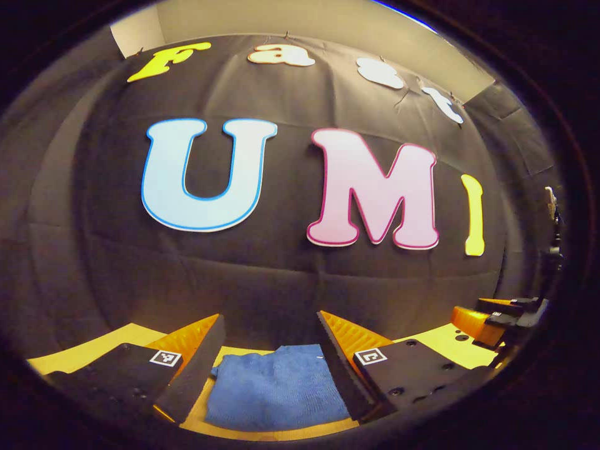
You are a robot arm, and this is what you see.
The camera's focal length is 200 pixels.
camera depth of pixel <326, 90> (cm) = 42.1
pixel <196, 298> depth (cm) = 34.2
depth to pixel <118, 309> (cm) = 31.1
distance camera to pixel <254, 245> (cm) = 36.2
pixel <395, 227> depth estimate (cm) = 40.0
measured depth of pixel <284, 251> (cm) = 36.9
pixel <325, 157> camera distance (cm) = 38.8
